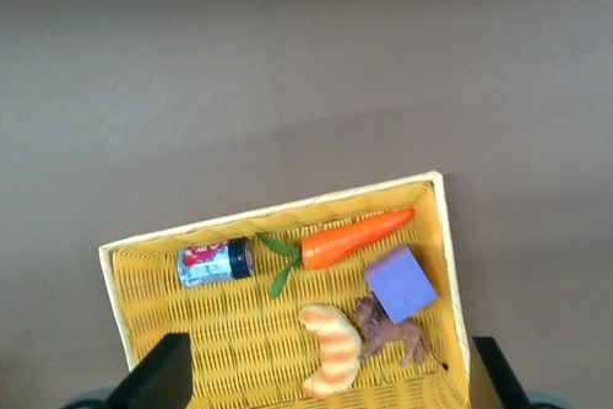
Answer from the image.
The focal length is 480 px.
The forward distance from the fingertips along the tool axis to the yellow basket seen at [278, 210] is 36 centimetres.
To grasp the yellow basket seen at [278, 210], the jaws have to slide left.
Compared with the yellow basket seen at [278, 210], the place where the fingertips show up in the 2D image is lower.
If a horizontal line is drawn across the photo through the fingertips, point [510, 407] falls below it.
